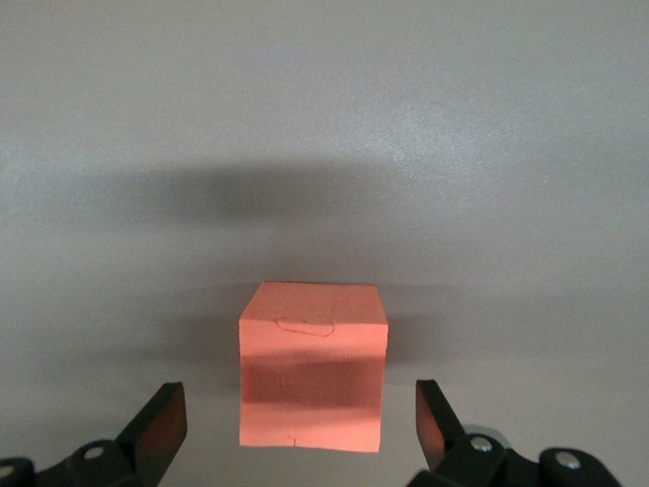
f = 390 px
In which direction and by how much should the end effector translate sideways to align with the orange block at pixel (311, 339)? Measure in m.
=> 0.004 meters right, approximately.
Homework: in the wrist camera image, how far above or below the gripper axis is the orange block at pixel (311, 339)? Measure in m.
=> Roughly 0.018 meters up.
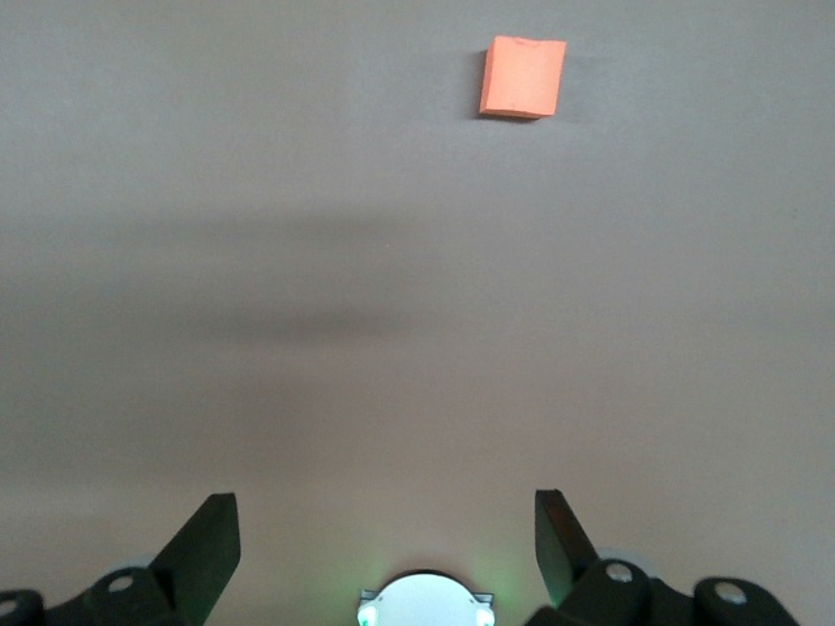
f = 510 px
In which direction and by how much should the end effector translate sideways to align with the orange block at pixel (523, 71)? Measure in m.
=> 0.105 meters right, approximately.
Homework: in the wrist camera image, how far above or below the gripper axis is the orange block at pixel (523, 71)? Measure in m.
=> Roughly 0.242 meters up.
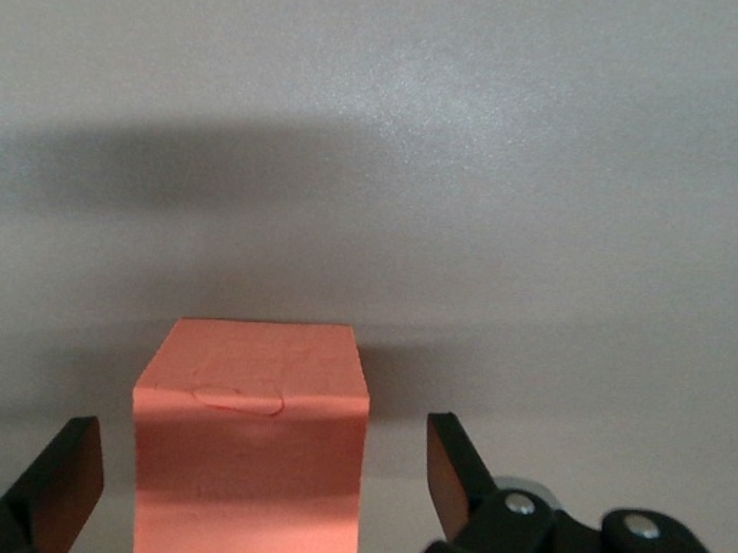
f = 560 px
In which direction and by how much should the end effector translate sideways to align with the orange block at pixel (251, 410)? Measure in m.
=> 0.003 meters left, approximately.
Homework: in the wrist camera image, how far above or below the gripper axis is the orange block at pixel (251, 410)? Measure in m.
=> Roughly 0.012 meters up.
